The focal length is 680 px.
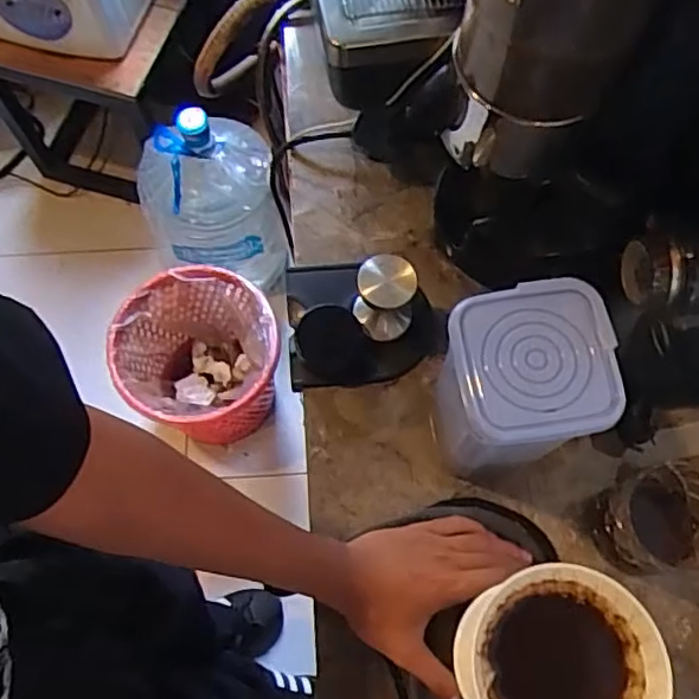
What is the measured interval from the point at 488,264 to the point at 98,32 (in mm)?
978

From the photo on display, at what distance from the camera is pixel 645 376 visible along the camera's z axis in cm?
63.2

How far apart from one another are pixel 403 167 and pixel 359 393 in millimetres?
308

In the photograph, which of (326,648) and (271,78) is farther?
(271,78)

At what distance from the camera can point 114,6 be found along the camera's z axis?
4.080 ft

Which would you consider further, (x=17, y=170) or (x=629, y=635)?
(x=17, y=170)

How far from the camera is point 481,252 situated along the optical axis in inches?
25.20

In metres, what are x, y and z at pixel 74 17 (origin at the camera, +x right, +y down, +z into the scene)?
(-0.502, -0.605, 1.231)

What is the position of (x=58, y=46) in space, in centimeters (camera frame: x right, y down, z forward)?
(-55.4, -57.6, 128.6)

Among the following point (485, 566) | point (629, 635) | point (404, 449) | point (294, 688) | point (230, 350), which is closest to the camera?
point (629, 635)

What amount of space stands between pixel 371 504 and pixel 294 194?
1.086 feet

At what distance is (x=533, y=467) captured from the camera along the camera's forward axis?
597 millimetres

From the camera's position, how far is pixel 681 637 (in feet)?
1.839

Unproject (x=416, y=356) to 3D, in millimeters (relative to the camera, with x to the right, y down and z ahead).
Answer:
(64, 6, 646)

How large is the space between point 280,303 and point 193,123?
0.514m

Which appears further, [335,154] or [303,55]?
[303,55]

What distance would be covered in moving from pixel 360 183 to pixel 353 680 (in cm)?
47.5

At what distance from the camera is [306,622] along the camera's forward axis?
1418 mm

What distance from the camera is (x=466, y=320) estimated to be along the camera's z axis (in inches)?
18.11

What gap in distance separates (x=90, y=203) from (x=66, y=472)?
1.484 metres

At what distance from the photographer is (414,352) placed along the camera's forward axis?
645 millimetres

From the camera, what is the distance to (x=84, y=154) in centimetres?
177.8

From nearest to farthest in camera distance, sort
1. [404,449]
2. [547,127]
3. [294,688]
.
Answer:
1. [547,127]
2. [404,449]
3. [294,688]
